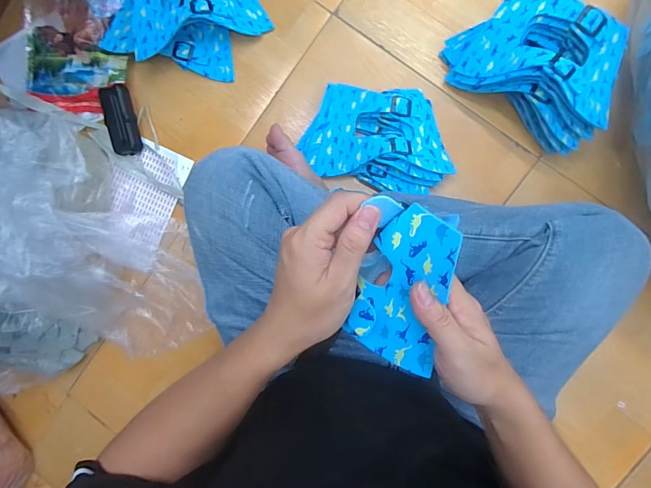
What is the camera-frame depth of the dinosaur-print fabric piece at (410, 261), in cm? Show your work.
Edges: (417, 203), (382, 358)
Actual size parallel to the image plane ≈ 11.4 cm
Size in the image = √((417 - 382)² + (358 - 203)²) = 159 px
Focal length ≈ 370 px
Distance from the camera = focal length · actual size / size in the image = 370 · 11.4 / 159 = 26.5 cm
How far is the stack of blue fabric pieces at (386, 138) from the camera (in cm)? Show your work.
Edges: (296, 145), (449, 157)
Actual size parallel to the image plane ≈ 23.6 cm
Size in the image = √((449 - 296)² + (157 - 145)²) = 153 px
Distance from the camera = focal length · actual size / size in the image = 370 · 23.6 / 153 = 57.1 cm
